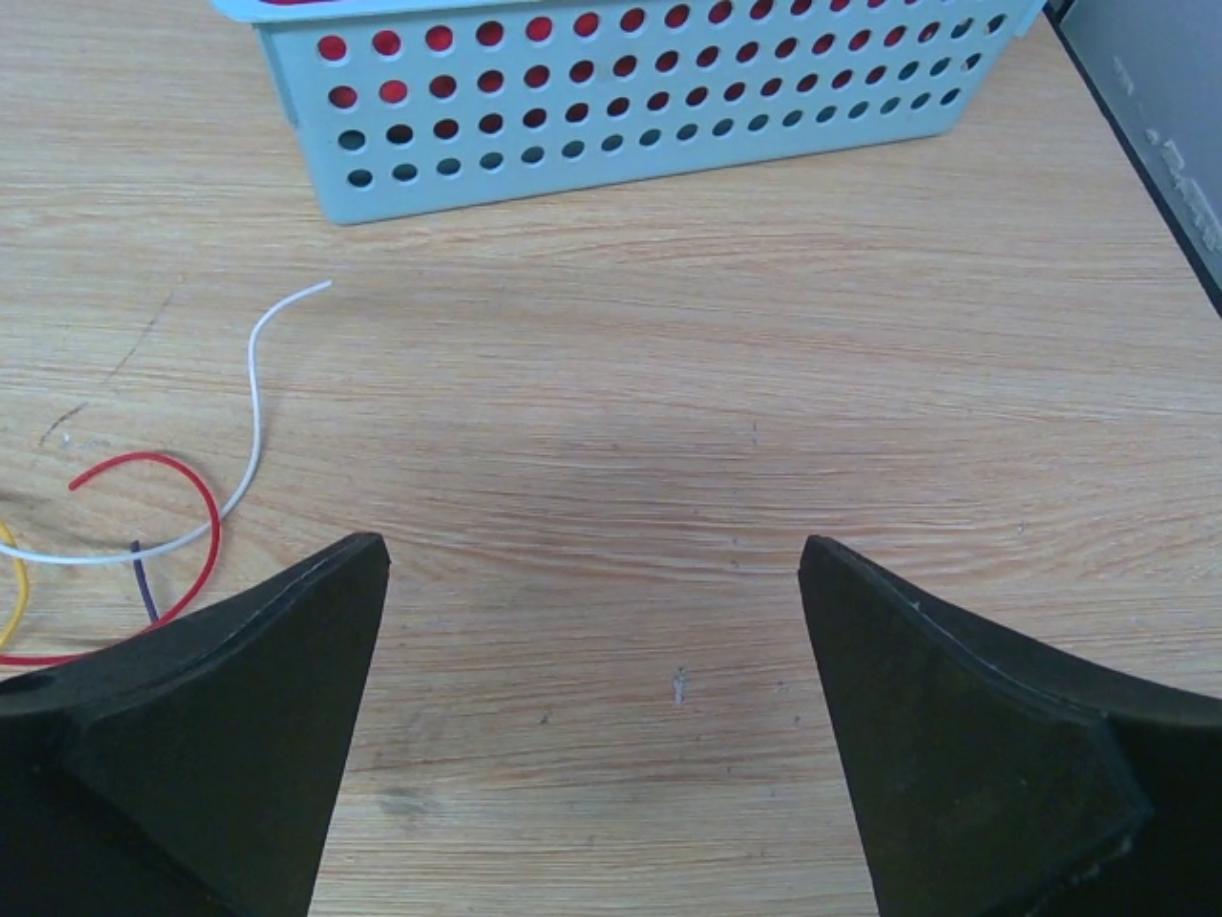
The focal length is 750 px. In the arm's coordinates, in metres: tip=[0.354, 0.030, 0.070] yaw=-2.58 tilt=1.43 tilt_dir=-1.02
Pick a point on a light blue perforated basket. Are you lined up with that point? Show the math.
Light blue perforated basket: pixel (631, 115)
Going straight down, the gripper lands at: (580, 652)
Gap right in the picture ≈ 0.011 m
Gap up in the picture ≈ 0.177 m
Picture right, in the arm's axes = (cos(yaw), sin(yaw)) = (cos(-2.58), sin(-2.58)) = (-0.846, -0.533)
Picture up, in the arm's axes = (-sin(yaw), cos(yaw)) = (0.533, -0.846)
Move = gap right × picture right + gap up × picture up = 0.011 × (-0.846, -0.533) + 0.177 × (0.533, -0.846) = (0.085, -0.156) m
Target = tip + move = (0.354, 0.030) + (0.085, -0.156) = (0.439, -0.126) m
Distance to move = √(0.085² + (-0.156)²) = 0.178 m
Lined up (within 0.02 m)? 0.178 ≥ 0.02, so no
